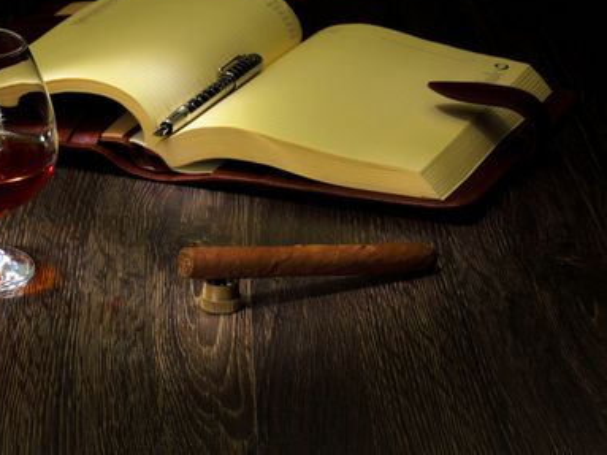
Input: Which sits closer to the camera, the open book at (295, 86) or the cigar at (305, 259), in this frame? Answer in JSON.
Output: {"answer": "cigar"}
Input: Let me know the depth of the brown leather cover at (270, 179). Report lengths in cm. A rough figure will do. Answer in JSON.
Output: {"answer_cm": 120}
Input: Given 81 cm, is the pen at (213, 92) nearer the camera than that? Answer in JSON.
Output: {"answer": false}
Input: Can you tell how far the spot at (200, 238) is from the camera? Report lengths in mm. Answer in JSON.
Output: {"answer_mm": 1162}
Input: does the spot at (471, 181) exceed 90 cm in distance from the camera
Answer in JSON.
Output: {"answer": true}
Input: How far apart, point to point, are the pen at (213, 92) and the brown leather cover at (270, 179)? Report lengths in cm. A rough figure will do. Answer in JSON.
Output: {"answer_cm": 7}
